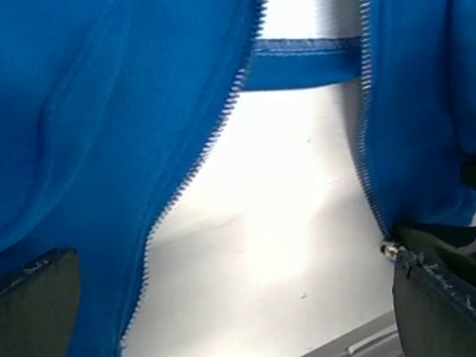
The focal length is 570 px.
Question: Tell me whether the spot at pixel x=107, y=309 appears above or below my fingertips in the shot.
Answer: The spot at pixel x=107, y=309 appears below the fingertips in the shot.

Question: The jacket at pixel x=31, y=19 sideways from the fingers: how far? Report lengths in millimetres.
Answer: About 61mm left, I think.

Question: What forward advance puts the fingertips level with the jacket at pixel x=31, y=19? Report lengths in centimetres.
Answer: About 6.4cm along the axis.

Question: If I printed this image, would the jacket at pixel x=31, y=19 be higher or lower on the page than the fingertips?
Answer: In the image, the jacket at pixel x=31, y=19 appears higher than the fingertips.

